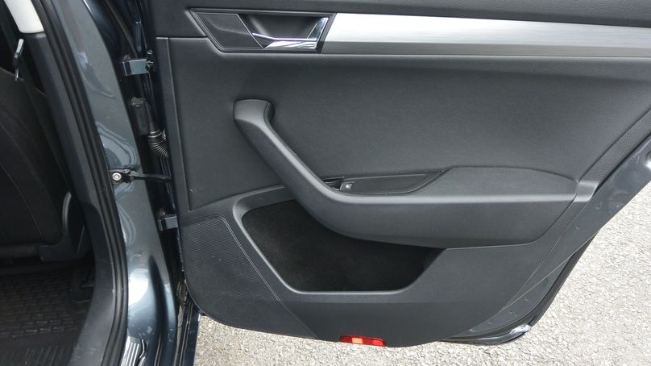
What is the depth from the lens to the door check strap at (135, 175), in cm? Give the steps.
Edges: (109, 176), (169, 176)
Actual size parallel to the image plane ≈ 11.7 cm
Size in the image = 169 - 109 = 60 px
Focal length ≈ 620 px
Distance = focal length × actual size / size in the image = 620 × 11.7 / 60 = 120.9 cm
